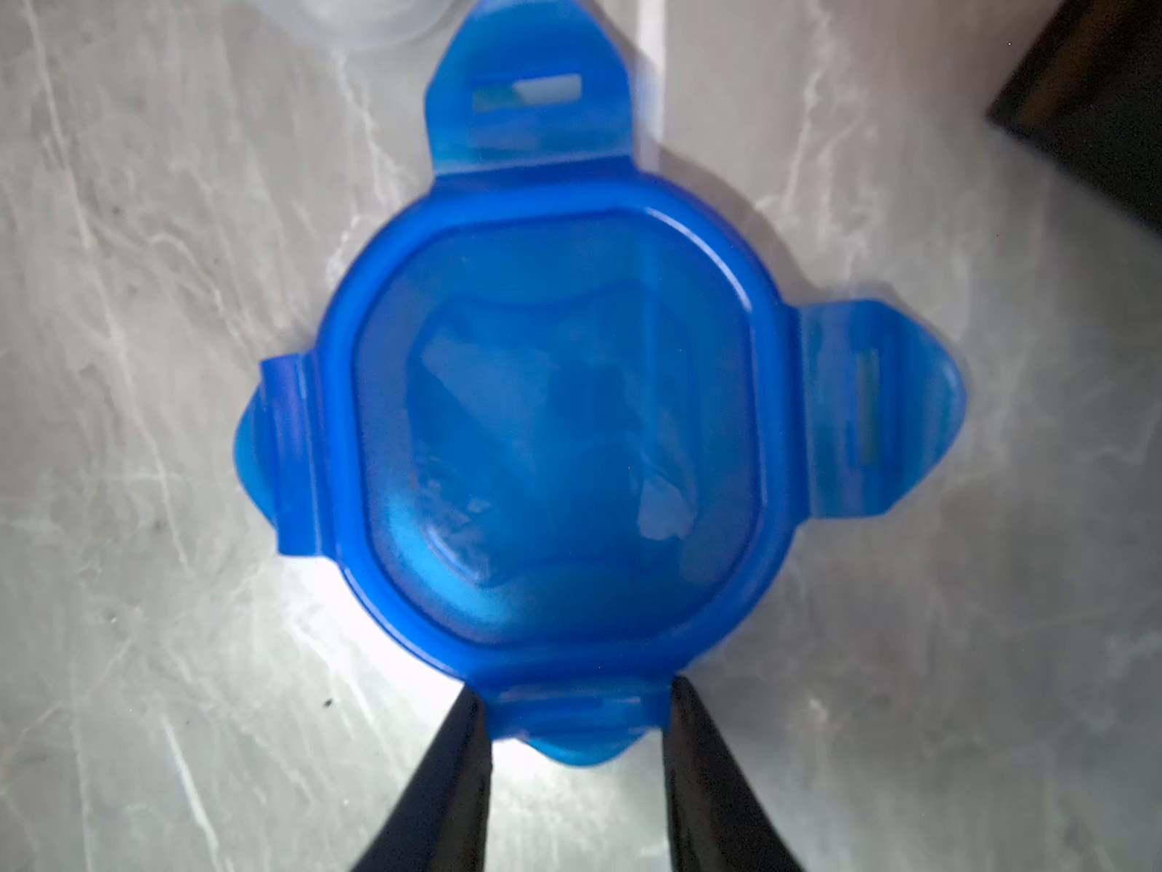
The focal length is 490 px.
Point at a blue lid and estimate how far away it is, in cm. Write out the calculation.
Position in the image: (581, 498)
Edge pixels: (380, 232), (763, 591)
Size in pixels = √((763 - 380)² + (591 - 232)²) = 525 px
True size ≈ 8.5 cm
Depth = focal length × true size / size in pixels = 490 × 8.5 / 525 = 7.9 cm
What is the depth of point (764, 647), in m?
0.094
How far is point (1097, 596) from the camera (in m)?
0.086
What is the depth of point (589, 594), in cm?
8.5
